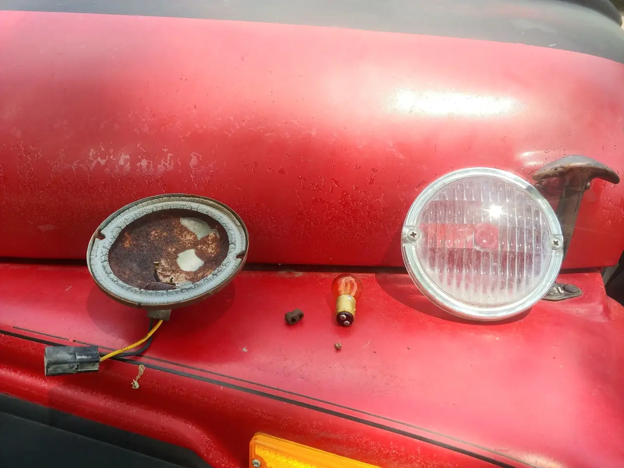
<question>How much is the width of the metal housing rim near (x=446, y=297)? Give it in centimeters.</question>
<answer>13.4 centimeters</answer>
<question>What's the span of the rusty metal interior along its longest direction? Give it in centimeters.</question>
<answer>10.4 centimeters</answer>
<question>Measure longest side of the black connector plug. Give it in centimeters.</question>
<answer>4.4 centimeters</answer>
